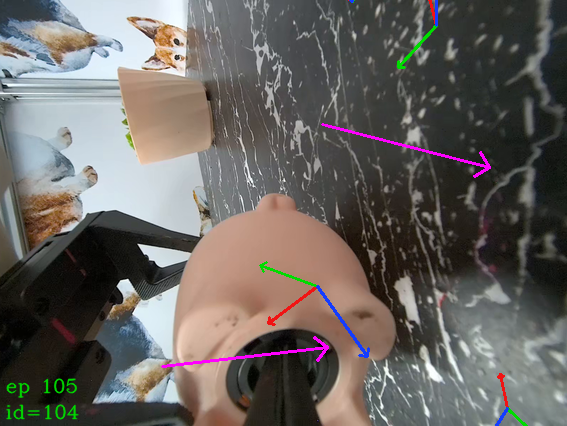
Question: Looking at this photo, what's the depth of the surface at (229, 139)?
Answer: The surface at (229, 139) sits about 33.7 centimetres away.

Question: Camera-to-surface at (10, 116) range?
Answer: Close to 54.8 centimetres.

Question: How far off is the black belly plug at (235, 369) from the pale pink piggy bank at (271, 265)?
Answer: Best guess: 3.6 centimetres.

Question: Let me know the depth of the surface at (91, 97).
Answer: 59.6 centimetres or so.

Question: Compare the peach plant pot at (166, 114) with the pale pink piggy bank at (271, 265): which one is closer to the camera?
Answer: The pale pink piggy bank, I think.

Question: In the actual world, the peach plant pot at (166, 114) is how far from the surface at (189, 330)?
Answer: Approximately 35.4 centimetres.

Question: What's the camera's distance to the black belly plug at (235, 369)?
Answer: 8.2 centimetres from the camera.

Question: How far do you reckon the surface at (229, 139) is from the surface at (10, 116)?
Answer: 59.3 centimetres or so.

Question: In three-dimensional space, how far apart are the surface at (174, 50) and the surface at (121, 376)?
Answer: ~74.7 centimetres

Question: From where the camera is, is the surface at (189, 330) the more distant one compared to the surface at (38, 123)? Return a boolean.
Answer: False

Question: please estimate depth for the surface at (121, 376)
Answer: Roughly 59.1 centimetres.

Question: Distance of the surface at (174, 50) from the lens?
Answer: The depth is 56.2 centimetres.

